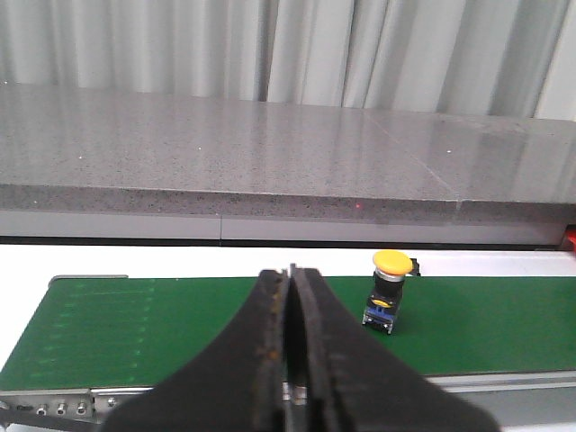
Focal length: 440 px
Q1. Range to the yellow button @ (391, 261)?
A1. 16.3in.

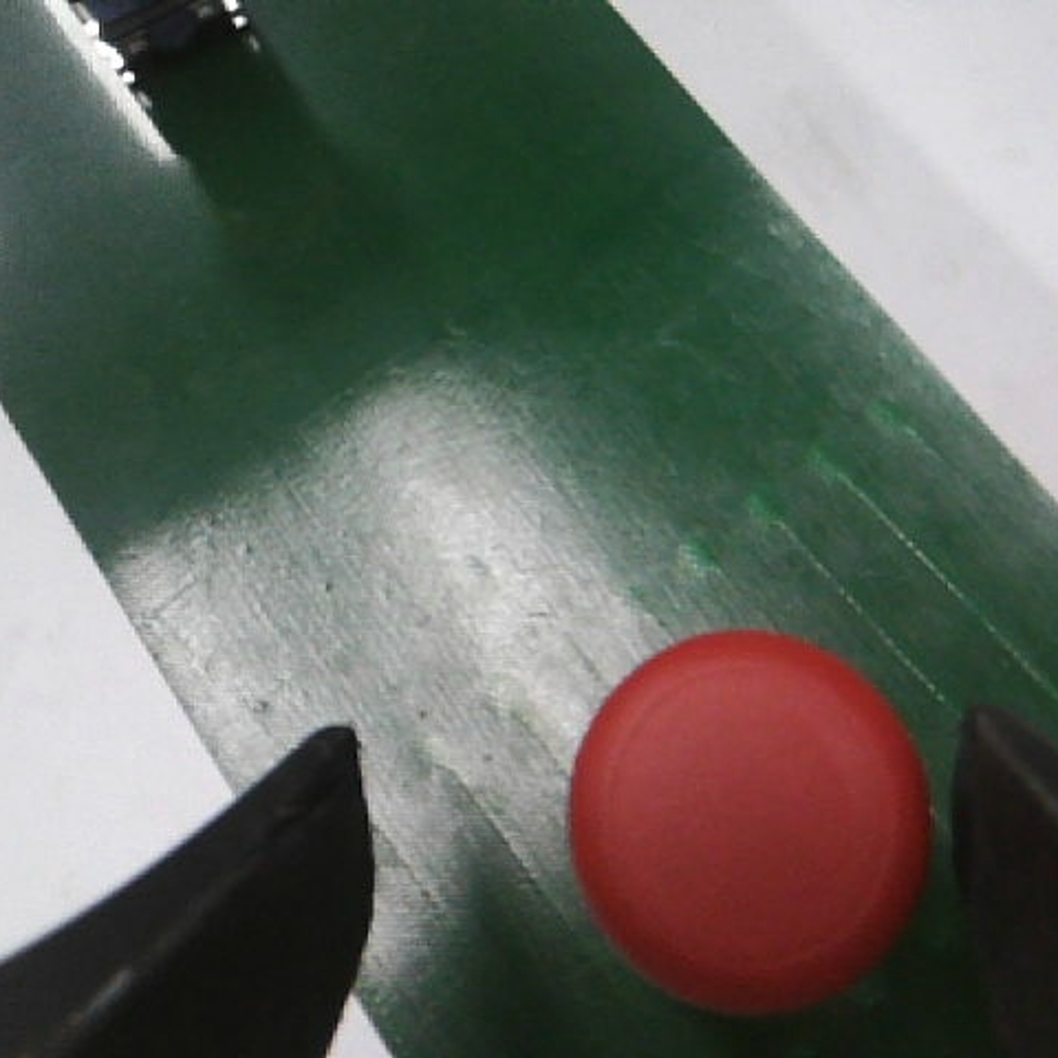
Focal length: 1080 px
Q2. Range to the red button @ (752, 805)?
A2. 4.7in.

